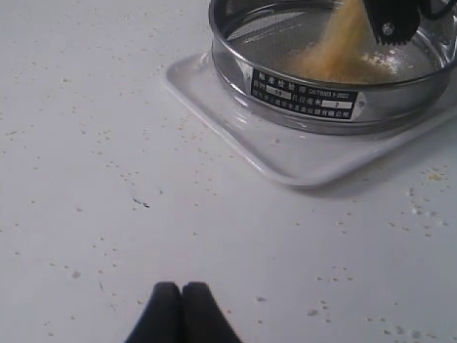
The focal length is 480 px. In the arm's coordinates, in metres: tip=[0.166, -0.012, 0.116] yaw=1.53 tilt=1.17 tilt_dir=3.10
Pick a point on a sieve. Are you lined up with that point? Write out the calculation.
Sieve: at (307, 97)
Going straight down, the gripper lands: below the picture
Error right in the picture ~ 0.090 m
Error up in the picture ~ 0.224 m
Picture right, in the arm's axes = (cos(yaw), sin(yaw)) = (cos(1.53), sin(1.53)) = (0.041, 0.999)
Picture up, in the arm's axes = (-sin(yaw), cos(yaw)) = (-0.999, 0.041)
Move = error right * picture right + error up * picture up = 0.090 * (0.041, 0.999) + 0.224 * (-0.999, 0.041) = (-0.220, 0.099) m
Target = tip + move = (0.166, -0.012) + (-0.220, 0.099) = (-0.054, 0.087) m
Length of the move = sqrt((-0.220)**2 + 0.099**2) = 0.241 m
Lined up (within 0.02 m)? 0.241 >= 0.02, so no
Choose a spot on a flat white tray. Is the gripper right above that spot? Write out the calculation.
Flat white tray: at (302, 162)
Going straight down, the gripper lands: below the picture
Error right in the picture ~ 0.089 m
Error up in the picture ~ 0.196 m
Picture right, in the arm's axes = (cos(yaw), sin(yaw)) = (cos(1.53), sin(1.53)) = (0.041, 0.999)
Picture up, in the arm's axes = (-sin(yaw), cos(yaw)) = (-0.999, 0.041)
Move = error right * picture right + error up * picture up = 0.089 * (0.041, 0.999) + 0.196 * (-0.999, 0.041) = (-0.192, 0.097) m
Target = tip + move = (0.166, -0.012) + (-0.192, 0.097) = (-0.026, 0.085) m
Length of the move = sqrt((-0.192)**2 + 0.097**2) = 0.215 m
Lined up (within 0.02 m)? 0.215 >= 0.02, so no
